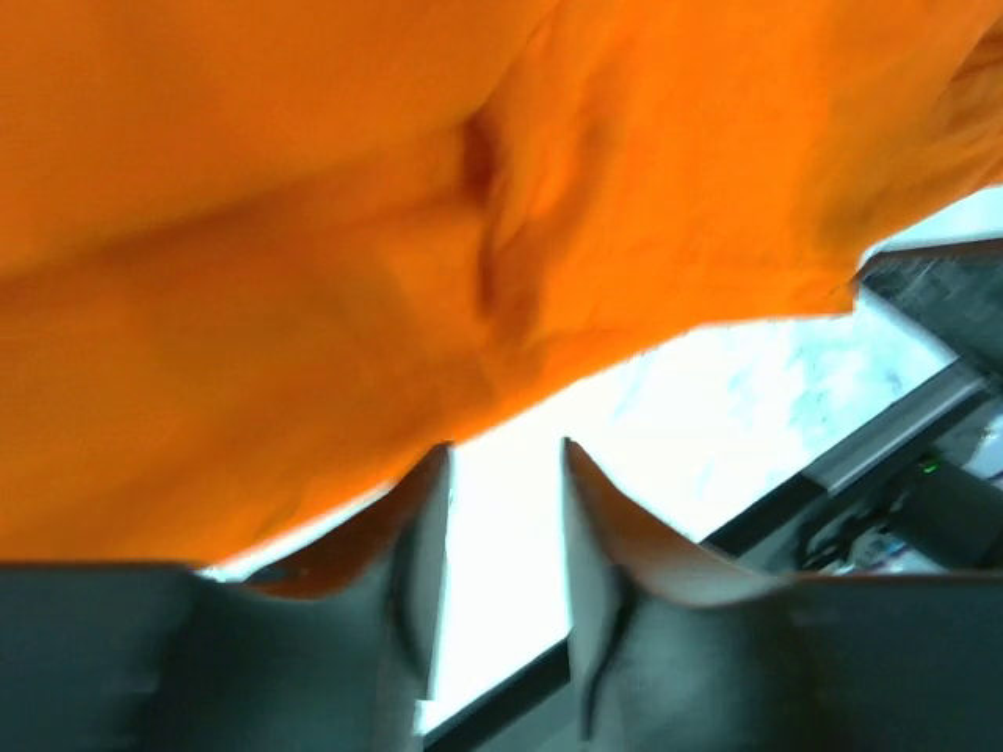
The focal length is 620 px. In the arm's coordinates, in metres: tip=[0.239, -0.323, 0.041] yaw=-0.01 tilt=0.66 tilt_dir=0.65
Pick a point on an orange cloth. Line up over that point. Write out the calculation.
Orange cloth: at (315, 235)
Spot straight below the gripper: (458, 411)
Error right in the picture ≈ -0.032 m
Error up in the picture ≈ 0.054 m
Picture right, in the arm's axes = (cos(yaw), sin(yaw)) = (cos(-0.01), sin(-0.01)) = (1.000, -0.010)
Picture up, in the arm's axes = (-sin(yaw), cos(yaw)) = (0.010, 1.000)
Move = error right × picture right + error up × picture up = -0.032 × (1.000, -0.010) + 0.054 × (0.010, 1.000) = (-0.031, 0.054) m
Goal = tip + move = (0.239, -0.323) + (-0.031, 0.054) = (0.208, -0.269) m
Length of the move = √((-0.031)² + 0.054²) = 0.062 m
Lined up already (within 0.02 m)? 0.062 ≥ 0.02, so no
